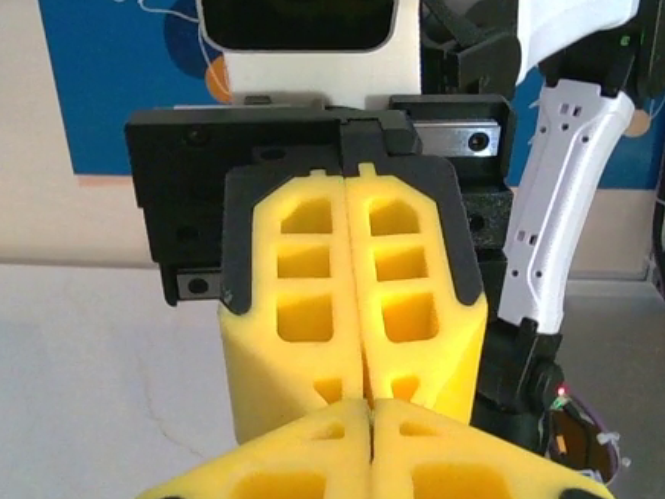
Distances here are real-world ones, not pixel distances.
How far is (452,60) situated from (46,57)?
677 millimetres

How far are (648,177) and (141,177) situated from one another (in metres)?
0.73

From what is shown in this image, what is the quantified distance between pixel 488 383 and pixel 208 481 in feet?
1.40

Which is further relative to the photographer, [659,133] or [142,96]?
[142,96]

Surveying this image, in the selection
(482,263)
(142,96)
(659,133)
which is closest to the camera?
(482,263)

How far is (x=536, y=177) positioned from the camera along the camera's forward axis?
44.9cm

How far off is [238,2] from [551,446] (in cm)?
52.6

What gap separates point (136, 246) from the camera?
86.7cm

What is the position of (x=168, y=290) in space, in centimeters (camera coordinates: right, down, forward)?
(-4.7, 1.2, 17.6)

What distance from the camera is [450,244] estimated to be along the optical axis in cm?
12.1

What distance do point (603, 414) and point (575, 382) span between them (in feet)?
0.15

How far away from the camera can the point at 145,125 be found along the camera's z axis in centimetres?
14.1

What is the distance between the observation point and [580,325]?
0.70 metres

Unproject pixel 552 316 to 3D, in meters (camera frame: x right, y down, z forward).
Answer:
(0.169, 0.051, 0.455)

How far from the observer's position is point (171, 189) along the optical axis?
15.1 centimetres

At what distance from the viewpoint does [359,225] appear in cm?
12.3

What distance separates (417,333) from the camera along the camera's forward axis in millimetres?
117

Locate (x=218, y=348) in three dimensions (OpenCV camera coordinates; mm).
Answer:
(-127, 111, 692)

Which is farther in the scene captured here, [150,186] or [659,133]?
[659,133]

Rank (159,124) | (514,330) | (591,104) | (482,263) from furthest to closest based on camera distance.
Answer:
1. (514,330)
2. (591,104)
3. (482,263)
4. (159,124)

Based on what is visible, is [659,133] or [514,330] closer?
[514,330]

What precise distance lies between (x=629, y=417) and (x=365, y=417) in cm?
58.4

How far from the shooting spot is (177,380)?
2.122ft
